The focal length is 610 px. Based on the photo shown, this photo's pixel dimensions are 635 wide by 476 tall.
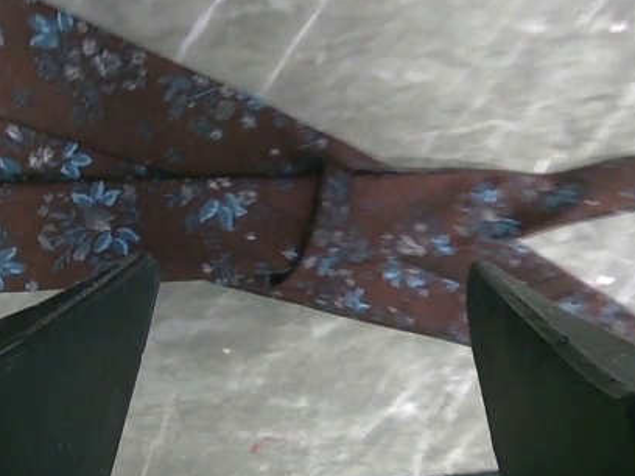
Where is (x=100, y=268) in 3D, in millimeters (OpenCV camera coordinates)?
(-69, 9, 196)

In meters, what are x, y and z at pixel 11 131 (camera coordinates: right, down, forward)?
(-0.090, -0.032, 0.180)

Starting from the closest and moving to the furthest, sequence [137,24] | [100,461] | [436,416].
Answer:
[100,461], [137,24], [436,416]

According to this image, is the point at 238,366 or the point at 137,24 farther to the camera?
the point at 238,366

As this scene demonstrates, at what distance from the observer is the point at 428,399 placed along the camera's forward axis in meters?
0.319

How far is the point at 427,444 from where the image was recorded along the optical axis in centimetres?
33.6

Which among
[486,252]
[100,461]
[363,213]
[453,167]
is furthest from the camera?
[486,252]

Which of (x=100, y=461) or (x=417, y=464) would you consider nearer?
(x=100, y=461)

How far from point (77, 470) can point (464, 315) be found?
21.3 cm

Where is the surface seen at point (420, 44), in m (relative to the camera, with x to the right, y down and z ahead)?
(0.039, -0.073, 0.223)

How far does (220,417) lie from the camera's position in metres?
0.267

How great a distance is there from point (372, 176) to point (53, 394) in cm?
15.3

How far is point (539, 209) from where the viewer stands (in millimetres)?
262

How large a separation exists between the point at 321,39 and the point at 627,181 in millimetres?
165

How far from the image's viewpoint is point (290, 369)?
0.887ft

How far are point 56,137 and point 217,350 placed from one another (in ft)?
0.351

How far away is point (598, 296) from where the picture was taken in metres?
0.337

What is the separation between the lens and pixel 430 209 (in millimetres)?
242

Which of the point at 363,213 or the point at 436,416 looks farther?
the point at 436,416

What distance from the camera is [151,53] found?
0.186m

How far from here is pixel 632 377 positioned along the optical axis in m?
0.079

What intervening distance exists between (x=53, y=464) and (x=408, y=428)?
248mm

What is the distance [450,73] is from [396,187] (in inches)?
1.96
